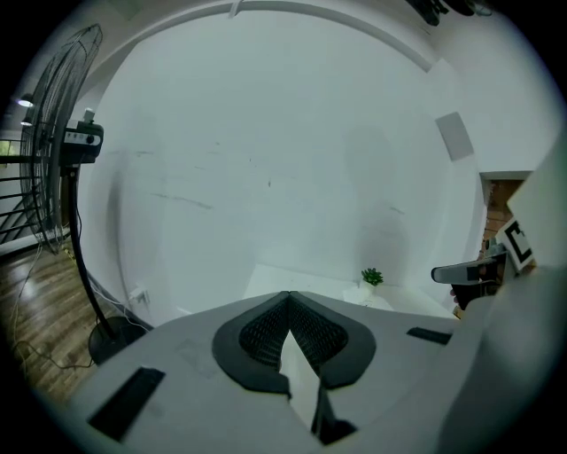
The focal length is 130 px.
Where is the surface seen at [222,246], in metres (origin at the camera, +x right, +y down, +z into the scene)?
(-0.197, 0.059, 0.399)

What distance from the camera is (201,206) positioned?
0.376m

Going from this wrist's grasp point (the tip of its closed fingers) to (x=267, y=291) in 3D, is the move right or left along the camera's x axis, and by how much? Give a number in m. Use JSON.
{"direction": "left", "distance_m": 0.047}

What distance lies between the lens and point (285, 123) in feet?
1.129

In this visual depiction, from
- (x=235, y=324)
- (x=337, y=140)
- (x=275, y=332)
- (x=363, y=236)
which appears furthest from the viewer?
(x=363, y=236)

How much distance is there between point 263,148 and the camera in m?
0.356

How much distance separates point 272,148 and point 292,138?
6.8 centimetres

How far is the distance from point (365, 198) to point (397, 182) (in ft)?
0.516

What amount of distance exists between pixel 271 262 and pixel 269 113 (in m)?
0.468

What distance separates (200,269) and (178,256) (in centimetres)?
9.7

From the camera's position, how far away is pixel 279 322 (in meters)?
0.090

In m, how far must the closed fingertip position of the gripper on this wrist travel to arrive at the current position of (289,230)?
0.293

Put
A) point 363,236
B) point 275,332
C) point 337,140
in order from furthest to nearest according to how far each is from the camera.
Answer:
point 363,236
point 337,140
point 275,332

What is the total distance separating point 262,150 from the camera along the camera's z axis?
1.171 feet

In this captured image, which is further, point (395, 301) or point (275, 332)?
point (395, 301)

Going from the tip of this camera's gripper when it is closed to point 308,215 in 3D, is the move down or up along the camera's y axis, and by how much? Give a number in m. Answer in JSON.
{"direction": "up", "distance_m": 0.088}

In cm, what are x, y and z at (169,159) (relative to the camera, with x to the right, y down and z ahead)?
(-39.3, -23.4, 34.2)

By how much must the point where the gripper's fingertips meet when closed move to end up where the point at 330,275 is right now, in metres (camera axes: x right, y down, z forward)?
(0.146, 0.110, 0.319)

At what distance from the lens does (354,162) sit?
1.214 feet

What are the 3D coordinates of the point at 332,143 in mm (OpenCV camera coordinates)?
(147, -260, 358)

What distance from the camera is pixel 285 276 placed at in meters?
0.380

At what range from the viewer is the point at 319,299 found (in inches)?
3.68

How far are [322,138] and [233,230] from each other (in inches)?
15.50

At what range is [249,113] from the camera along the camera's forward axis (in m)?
0.333

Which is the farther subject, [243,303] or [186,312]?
[186,312]

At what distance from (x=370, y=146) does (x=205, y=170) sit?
1.772 feet
